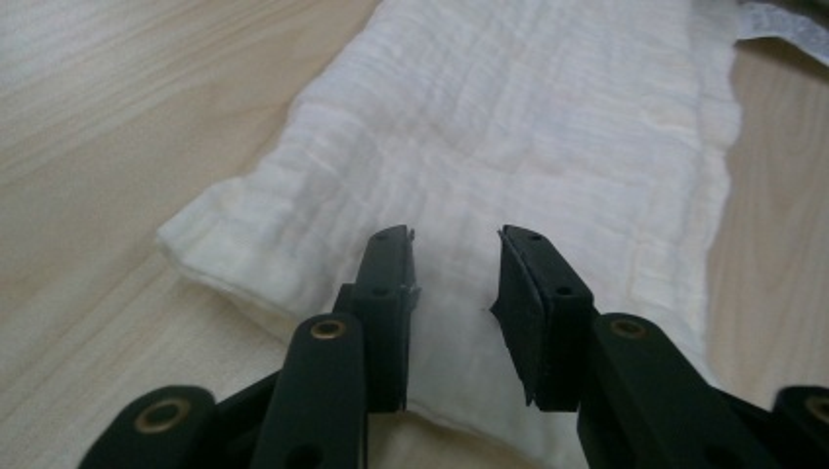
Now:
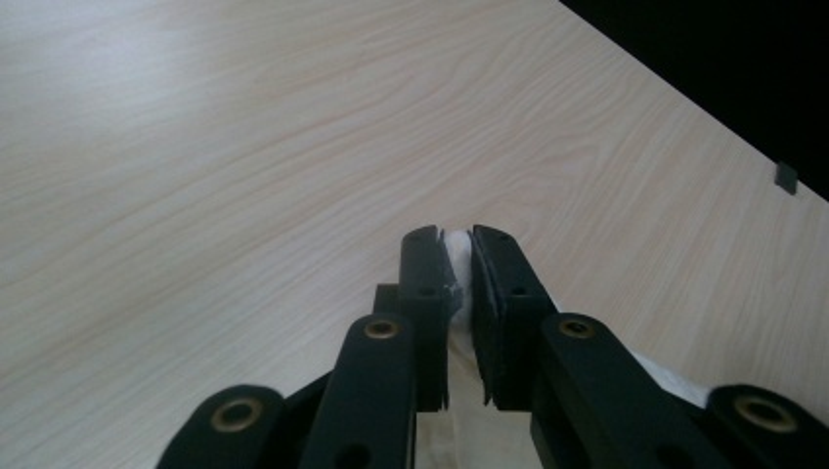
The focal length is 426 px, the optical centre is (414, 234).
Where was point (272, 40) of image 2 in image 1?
out of view
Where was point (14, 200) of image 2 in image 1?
out of view
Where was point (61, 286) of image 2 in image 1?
out of view
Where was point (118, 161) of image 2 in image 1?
out of view
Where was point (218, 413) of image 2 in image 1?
on the gripper
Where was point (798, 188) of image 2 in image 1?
out of view
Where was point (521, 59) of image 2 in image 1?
out of view
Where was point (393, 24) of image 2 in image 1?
out of view
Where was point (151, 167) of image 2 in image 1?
out of view
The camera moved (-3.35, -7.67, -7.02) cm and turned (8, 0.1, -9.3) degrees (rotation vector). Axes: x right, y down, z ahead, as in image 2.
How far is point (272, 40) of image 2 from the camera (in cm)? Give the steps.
In image 1: out of view, so can't triangulate
Depth by eye ≈ 30.2 cm
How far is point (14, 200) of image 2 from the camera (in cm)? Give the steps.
In image 1: out of view, so can't triangulate
Depth by eye ≈ 19.1 cm
